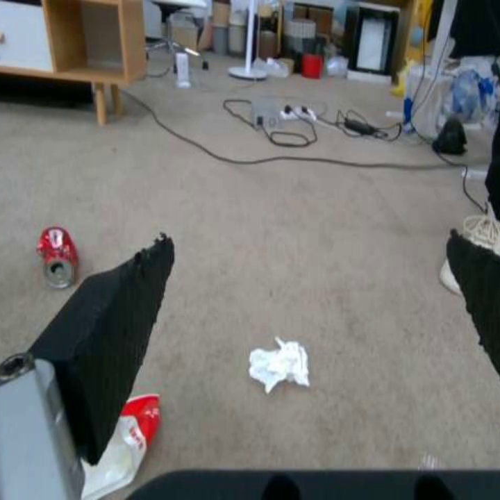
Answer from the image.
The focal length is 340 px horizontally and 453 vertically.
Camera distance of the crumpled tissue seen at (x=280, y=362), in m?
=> The camera is 0.602 metres from the crumpled tissue seen at (x=280, y=362).
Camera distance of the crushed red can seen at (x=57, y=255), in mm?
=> Maybe 693 millimetres.
